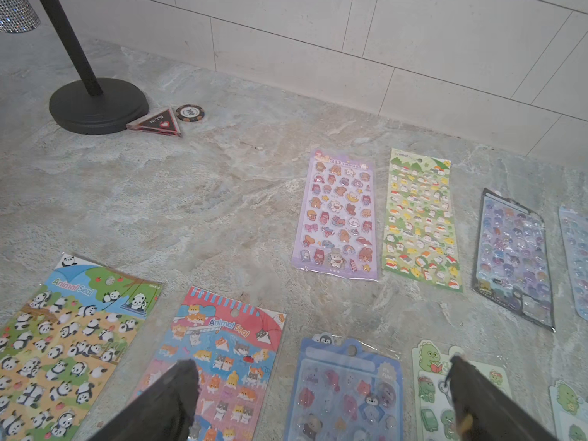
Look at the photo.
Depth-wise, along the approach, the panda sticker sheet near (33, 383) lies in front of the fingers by 2.3 inches.
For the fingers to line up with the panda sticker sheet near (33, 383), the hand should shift 8.4 inches left.
